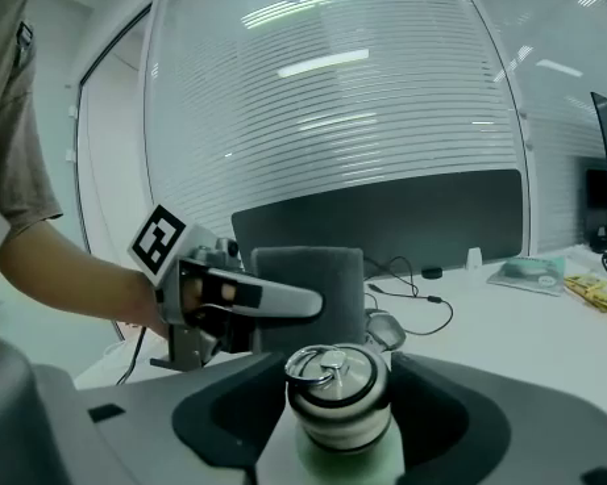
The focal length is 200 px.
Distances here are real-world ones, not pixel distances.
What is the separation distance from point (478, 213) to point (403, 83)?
407 mm

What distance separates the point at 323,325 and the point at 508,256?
0.575m

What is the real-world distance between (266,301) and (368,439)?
120mm

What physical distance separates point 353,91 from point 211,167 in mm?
485

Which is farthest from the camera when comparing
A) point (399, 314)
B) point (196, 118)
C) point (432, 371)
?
point (196, 118)

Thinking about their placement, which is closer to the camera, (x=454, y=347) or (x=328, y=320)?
(x=328, y=320)

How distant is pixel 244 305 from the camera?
159mm

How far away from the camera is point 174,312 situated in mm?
148

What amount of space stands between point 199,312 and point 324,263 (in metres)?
0.126

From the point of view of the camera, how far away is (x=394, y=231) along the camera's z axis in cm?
45.8

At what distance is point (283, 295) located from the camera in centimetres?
16.2

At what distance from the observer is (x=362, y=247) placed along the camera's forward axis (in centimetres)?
49.0

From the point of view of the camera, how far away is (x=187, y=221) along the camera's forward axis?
0.547ft

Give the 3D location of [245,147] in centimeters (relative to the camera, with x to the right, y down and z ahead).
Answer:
(-17.9, -28.7, 58.1)

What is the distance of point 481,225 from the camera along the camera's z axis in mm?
386

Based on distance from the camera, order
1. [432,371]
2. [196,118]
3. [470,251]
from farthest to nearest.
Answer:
[196,118] > [470,251] > [432,371]

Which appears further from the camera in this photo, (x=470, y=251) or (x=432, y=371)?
(x=470, y=251)

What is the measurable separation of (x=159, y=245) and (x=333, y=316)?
17.0 centimetres

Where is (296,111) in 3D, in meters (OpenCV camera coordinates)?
(-0.028, -0.375, 0.523)

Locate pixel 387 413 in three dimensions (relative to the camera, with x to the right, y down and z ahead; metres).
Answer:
(0.039, 0.085, 0.072)

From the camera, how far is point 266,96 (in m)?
0.535

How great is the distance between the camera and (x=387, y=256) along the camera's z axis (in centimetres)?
47.7

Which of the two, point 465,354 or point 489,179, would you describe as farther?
point 489,179
